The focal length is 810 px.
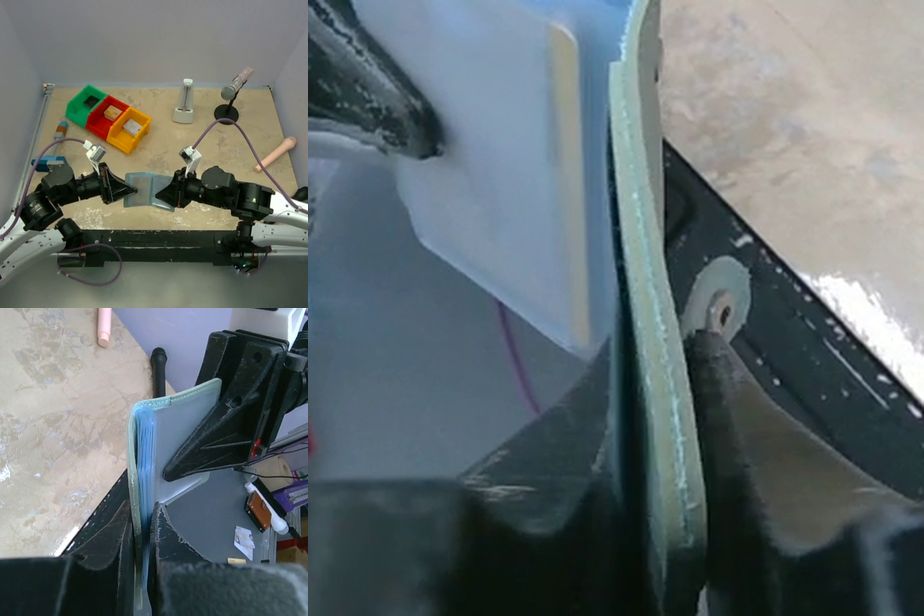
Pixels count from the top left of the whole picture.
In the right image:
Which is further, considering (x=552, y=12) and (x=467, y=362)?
(x=467, y=362)

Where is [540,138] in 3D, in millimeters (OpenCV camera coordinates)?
(-13, -29, 137)

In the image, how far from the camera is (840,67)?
1.353 ft

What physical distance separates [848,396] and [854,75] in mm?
165

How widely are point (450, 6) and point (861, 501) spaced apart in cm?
10.0

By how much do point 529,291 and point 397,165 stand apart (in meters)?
0.04

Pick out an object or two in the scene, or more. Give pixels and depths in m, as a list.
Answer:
- pale blue-grey card [448, 73]: 0.144 m

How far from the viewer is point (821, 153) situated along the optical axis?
16.37 inches

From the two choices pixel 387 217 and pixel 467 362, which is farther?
pixel 387 217

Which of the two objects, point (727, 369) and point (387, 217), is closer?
point (727, 369)

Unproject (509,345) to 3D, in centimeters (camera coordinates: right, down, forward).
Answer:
(-7.1, 2.4, 55.8)

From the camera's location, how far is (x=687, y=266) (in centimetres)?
46.4

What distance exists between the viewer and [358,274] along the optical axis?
701mm

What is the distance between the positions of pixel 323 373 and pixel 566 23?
658 millimetres

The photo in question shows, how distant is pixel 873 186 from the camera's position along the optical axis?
39.4cm

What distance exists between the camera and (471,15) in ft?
0.42

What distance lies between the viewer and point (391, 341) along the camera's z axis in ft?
2.15

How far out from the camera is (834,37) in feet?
1.37
